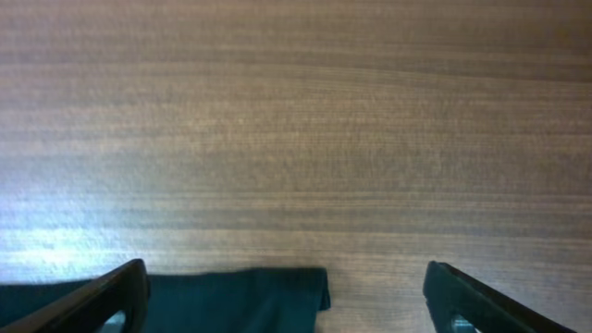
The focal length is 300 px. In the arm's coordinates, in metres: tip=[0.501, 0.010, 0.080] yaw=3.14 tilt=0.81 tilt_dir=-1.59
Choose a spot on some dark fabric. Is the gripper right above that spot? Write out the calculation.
Dark fabric: pixel (260, 300)
Going straight down, the gripper lands at: (290, 281)
Offset right in the image ≈ -0.017 m
Offset up in the image ≈ -0.010 m
Image right, in the arm's axes = (cos(yaw), sin(yaw)) = (cos(3.14), sin(3.14)) = (-1.000, 0.002)
Image up, in the arm's axes = (-sin(yaw), cos(yaw)) = (-0.002, -1.000)
Move = offset right × image right + offset up × image up = -0.017 × (-1.000, 0.002) + (-0.010) × (-0.002, -1.000) = (0.017, 0.010) m
Target = tip + move = (0.501, 0.010) + (0.017, 0.010) = (0.518, 0.020) m
Length of the move = √(0.017² + 0.010²) = 0.01972 m
Lined up (within 0.02 m)? 0.01972 < 0.02, so yes
